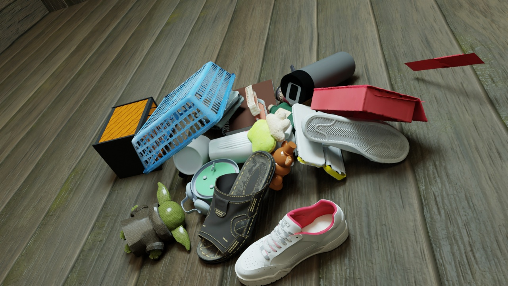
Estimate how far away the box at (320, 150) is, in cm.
85.7
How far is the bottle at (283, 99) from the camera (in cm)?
104.8
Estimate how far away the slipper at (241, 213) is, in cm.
77.1
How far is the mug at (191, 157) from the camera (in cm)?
96.0
